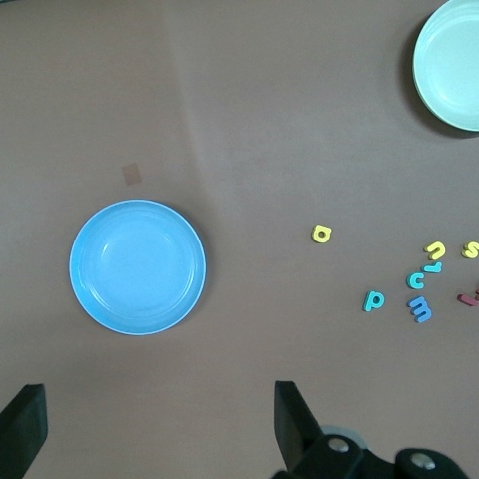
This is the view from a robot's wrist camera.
Can you tell me if the blue plate at column 137, row 266 is right or left of the pale green plate at column 461, row 62 in this shot? Answer: left
Would you say the blue plate at column 137, row 266 is wider than 40 centimeters? Answer: nope
Which way does the blue plate at column 137, row 266 have to go in the picture to reach the pale green plate at column 461, row 62? Up or down? Answer: up
